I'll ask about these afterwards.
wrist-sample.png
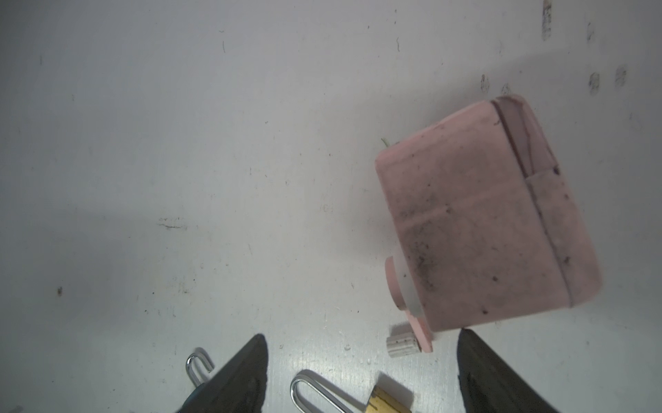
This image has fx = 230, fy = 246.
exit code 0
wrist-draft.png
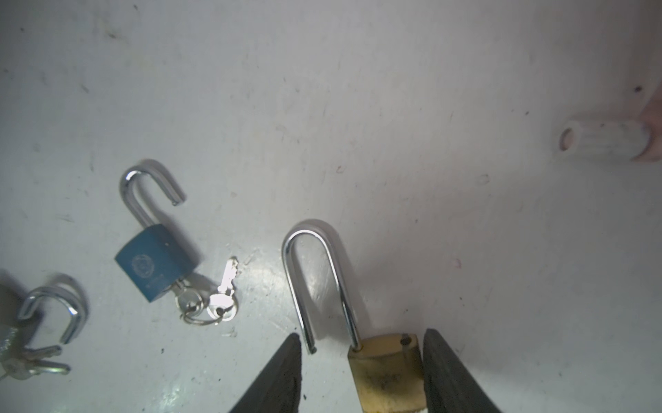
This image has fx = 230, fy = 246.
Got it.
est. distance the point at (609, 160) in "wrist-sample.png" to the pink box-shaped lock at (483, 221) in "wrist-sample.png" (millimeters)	91
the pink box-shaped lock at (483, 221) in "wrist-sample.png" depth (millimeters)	82
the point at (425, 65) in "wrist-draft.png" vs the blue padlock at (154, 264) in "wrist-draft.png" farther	blue padlock at (154, 264) in "wrist-draft.png"
